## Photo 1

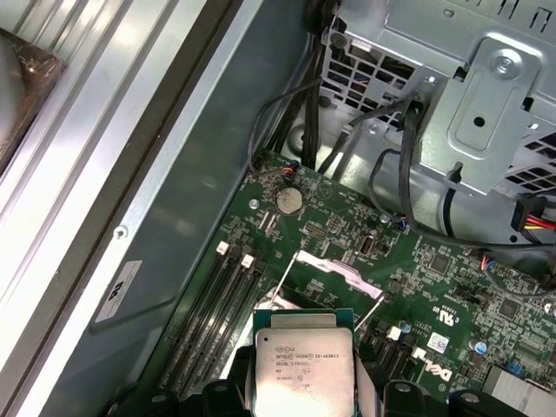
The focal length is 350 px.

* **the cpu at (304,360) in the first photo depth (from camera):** 14.8 cm
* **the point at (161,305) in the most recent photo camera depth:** 23.0 cm
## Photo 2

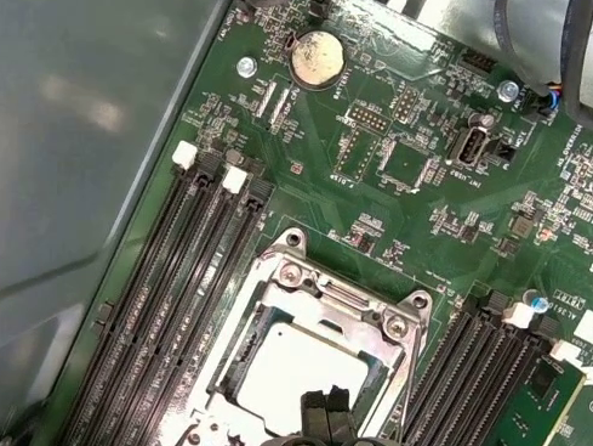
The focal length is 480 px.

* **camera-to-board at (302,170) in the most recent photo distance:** 18.8 cm
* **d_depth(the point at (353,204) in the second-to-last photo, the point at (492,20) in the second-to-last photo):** 7.3 cm
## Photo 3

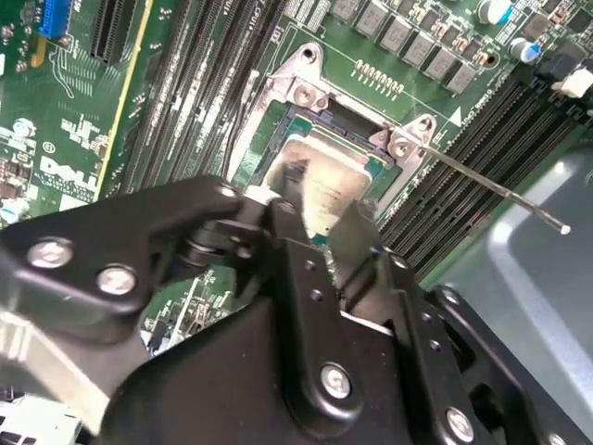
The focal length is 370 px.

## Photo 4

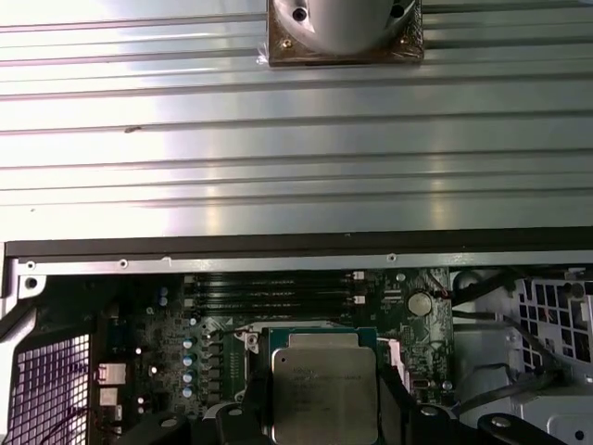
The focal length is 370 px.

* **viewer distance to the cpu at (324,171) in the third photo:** 15.6 cm
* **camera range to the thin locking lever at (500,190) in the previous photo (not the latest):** 11.1 cm
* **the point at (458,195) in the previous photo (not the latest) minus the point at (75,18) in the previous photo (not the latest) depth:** 4.0 cm
